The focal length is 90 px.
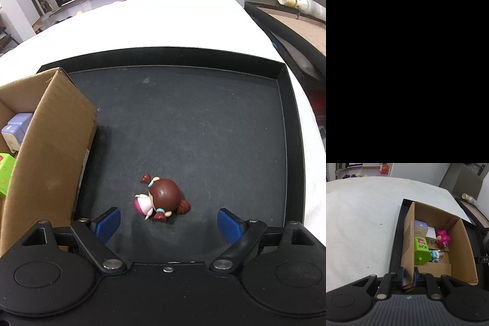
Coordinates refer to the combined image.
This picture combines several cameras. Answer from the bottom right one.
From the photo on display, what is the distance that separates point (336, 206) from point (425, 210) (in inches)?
13.91

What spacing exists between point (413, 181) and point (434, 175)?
113.1 cm

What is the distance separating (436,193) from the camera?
55.4 centimetres

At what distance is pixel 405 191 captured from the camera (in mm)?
450

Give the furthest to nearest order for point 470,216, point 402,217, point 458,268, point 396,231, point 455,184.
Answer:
point 455,184
point 470,216
point 402,217
point 396,231
point 458,268

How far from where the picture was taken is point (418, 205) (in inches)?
8.89

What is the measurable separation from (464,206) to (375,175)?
1948 millimetres

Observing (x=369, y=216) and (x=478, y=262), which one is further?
(x=369, y=216)

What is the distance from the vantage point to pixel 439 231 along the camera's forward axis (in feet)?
0.939

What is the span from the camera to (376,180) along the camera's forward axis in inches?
18.56

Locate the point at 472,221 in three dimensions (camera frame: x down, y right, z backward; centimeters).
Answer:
(-16.9, 46.1, -53.7)

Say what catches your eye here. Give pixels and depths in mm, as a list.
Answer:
- bright green carton-shaped toy (421, 253): 199 mm
- white plug adapter (430, 235): 269 mm
- lilac-and-white block (420, 228): 238 mm
- desk (351, 228): 247 mm
- open brown cardboard box (461, 250): 222 mm

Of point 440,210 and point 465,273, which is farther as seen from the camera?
point 440,210

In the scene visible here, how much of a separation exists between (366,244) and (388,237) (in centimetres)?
6.5

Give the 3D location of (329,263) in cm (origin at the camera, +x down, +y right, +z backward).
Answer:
(4.7, -20.4, -17.6)

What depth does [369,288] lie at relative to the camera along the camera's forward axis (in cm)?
6.8

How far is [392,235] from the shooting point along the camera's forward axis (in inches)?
10.63

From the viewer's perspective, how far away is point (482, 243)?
1.170ft
